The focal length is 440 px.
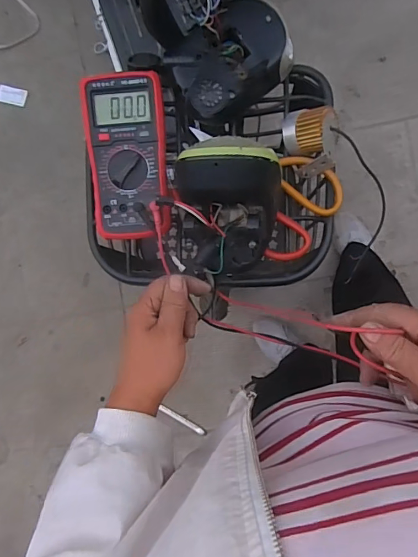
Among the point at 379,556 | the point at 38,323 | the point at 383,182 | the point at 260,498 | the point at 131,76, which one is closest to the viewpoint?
the point at 379,556

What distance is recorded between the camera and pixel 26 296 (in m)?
1.390

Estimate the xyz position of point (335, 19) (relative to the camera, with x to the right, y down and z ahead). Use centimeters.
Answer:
(36.0, -73.7, 123.7)

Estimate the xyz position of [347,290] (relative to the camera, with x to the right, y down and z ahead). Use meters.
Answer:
(0.330, 0.030, 1.035)

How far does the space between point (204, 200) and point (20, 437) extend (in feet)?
4.228

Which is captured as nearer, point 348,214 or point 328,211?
point 328,211

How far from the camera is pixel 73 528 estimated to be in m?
0.316

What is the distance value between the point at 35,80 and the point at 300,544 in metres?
1.547

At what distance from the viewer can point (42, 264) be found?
1407mm

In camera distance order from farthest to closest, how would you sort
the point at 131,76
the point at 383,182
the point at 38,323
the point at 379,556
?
the point at 38,323 → the point at 383,182 → the point at 131,76 → the point at 379,556

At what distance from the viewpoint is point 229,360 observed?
1.308 meters

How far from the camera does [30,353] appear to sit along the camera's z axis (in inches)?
55.01

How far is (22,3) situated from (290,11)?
0.857 meters

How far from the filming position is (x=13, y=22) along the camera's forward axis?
54.53 inches

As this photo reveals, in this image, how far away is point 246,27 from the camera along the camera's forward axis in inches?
19.08

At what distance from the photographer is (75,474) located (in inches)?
12.79

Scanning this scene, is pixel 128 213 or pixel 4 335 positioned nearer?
pixel 128 213

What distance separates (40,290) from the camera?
4.580ft

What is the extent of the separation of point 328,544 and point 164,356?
0.212 m

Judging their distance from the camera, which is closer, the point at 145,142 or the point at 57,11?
the point at 145,142

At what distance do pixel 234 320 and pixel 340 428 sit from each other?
0.943 metres

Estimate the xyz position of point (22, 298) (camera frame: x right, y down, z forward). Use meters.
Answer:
(-0.595, 0.064, 1.391)

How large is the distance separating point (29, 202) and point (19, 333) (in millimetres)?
425
